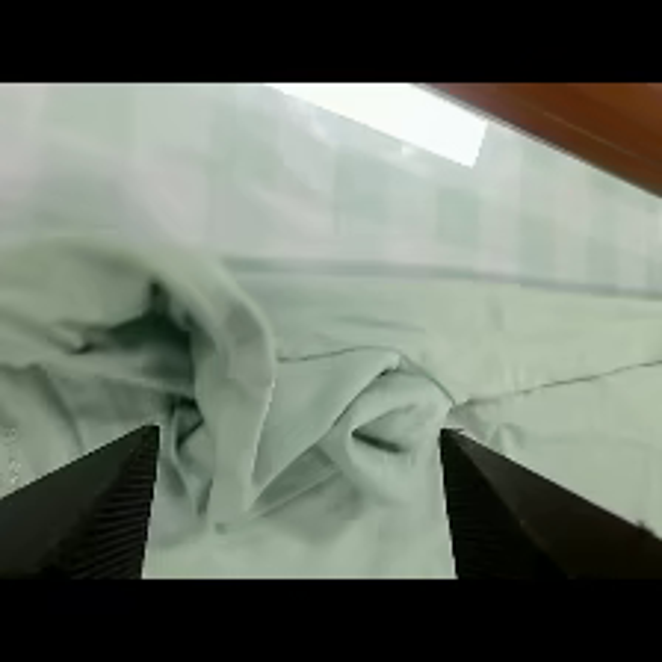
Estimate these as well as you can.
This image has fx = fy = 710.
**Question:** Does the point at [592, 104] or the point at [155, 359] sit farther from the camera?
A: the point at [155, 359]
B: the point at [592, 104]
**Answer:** B

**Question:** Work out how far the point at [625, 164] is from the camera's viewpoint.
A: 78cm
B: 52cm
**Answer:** B

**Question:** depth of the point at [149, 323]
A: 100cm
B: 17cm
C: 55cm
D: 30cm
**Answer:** D

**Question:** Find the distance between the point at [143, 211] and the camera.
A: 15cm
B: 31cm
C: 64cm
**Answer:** B

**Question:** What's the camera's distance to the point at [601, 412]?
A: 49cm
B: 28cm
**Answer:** A

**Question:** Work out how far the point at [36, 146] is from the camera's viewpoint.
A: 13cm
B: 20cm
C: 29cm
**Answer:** C

